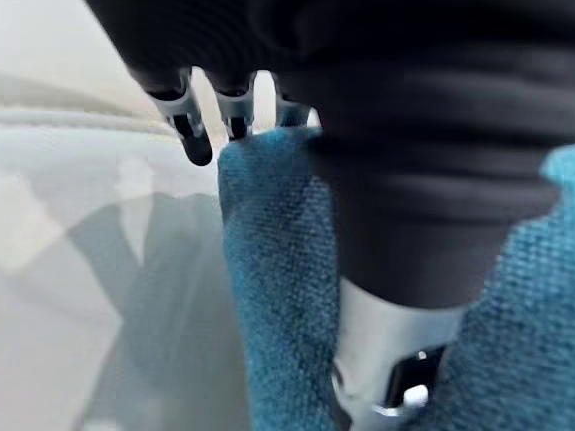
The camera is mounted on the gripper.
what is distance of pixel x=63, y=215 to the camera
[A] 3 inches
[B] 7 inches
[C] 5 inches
[C]
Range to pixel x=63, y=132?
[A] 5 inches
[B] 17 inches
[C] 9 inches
[A]
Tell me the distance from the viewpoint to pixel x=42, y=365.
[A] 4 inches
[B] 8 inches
[A]
